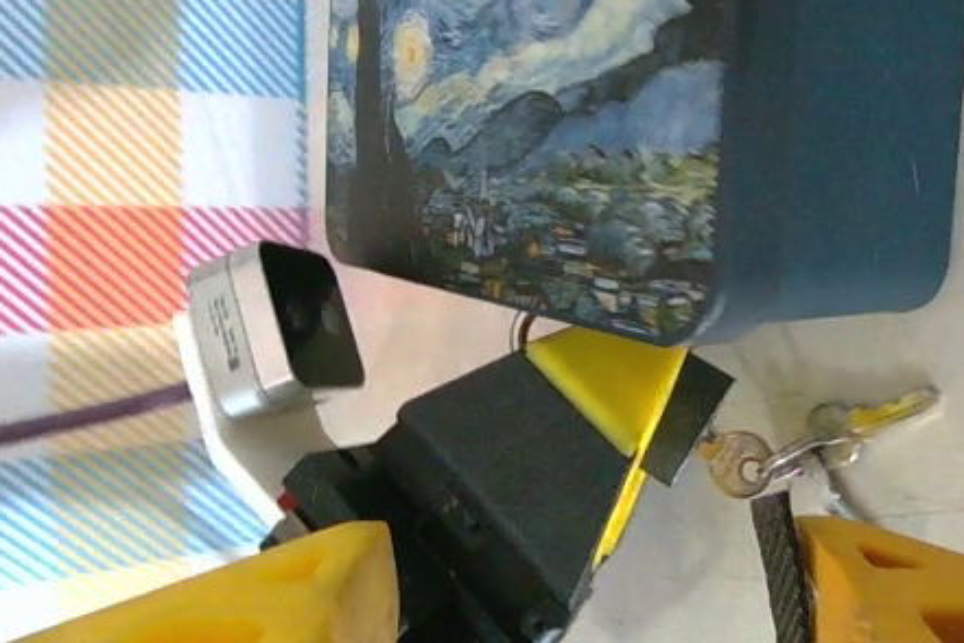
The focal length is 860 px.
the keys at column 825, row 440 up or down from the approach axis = down
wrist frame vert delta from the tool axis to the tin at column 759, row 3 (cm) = up 4.6
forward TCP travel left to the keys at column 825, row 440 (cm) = 10.5
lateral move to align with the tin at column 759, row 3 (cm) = right 2.8
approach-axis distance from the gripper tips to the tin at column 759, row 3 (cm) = 7.5
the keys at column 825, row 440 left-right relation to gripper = right
